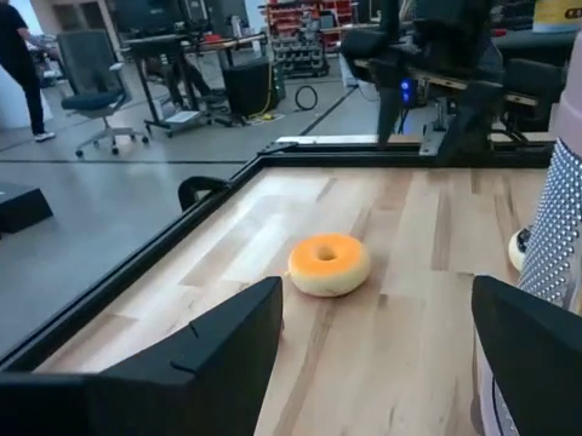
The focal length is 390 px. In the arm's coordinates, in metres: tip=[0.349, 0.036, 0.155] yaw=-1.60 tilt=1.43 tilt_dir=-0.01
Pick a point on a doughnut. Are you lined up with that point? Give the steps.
Doughnut: at (329, 258)
Spot straight below the gripper: below the image
Gap right in the image ≈ -0.043 m
Gap up in the image ≈ 0.252 m
Image right, in the arm's axes = (cos(yaw), sin(yaw)) = (cos(-1.60), sin(-1.60)) = (-0.029, -1.000)
Image up, in the arm's axes = (-sin(yaw), cos(yaw)) = (1.000, -0.029)
Move = gap right * image right + gap up * image up = -0.043 * (-0.029, -1.000) + 0.252 * (1.000, -0.029) = (0.253, 0.036) m
Goal = tip + move = (0.349, 0.036) + (0.253, 0.036) = (0.602, 0.072) m
Length of the move = sqrt(0.253^2 + 0.036^2) = 0.256 m
Lined up (within 0.02 m)? 0.256 >= 0.02, so no
